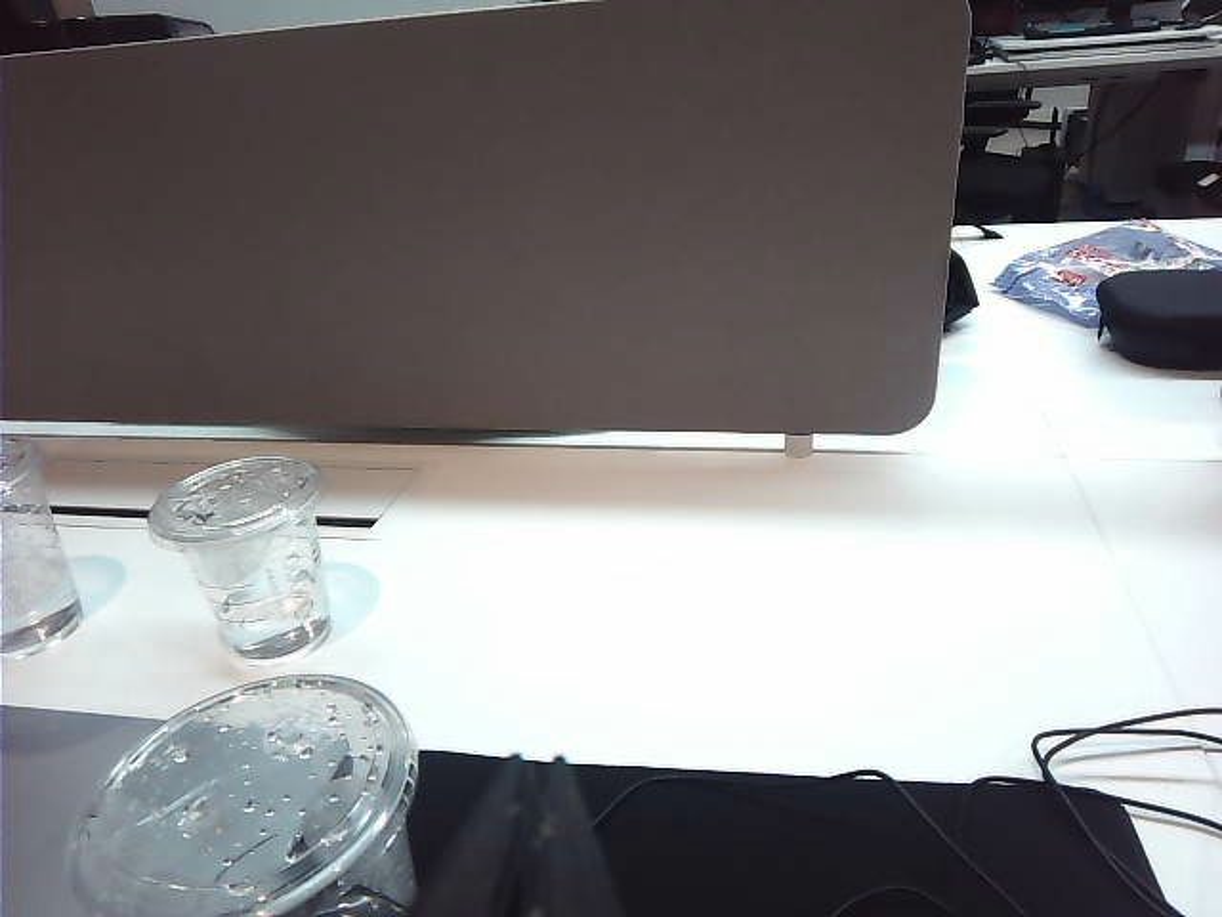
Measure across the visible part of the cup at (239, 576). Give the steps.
True size ≈ 12.4 cm
Opposite edges: (232, 460), (245, 660)
Size in the image = sqrt((245 - 232)^2 + (660 - 460)^2) = 200 px
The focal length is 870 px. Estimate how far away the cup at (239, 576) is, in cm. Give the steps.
Depth = focal length * true size / size in the image = 870 * 12.4 / 200 = 53.9 cm
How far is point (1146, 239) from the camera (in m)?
1.048
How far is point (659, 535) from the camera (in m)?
0.635
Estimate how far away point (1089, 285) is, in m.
0.975
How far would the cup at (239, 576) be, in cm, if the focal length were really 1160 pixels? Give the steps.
Depth = focal length * true size / size in the image = 1160 * 12.4 / 200 = 71.9 cm
